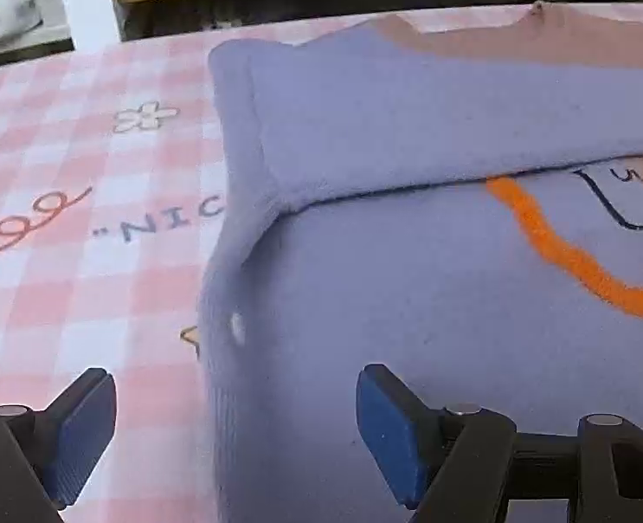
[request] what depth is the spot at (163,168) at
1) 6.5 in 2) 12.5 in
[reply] 2) 12.5 in
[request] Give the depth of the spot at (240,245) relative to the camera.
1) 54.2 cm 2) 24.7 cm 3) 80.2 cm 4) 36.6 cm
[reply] 2) 24.7 cm
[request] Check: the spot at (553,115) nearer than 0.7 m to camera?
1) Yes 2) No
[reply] 1) Yes
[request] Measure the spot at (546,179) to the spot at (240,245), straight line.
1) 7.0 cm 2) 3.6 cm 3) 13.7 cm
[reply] 3) 13.7 cm
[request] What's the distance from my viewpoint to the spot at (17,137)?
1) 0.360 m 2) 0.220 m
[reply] 1) 0.360 m
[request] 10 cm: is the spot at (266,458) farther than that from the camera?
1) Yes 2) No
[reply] 1) Yes
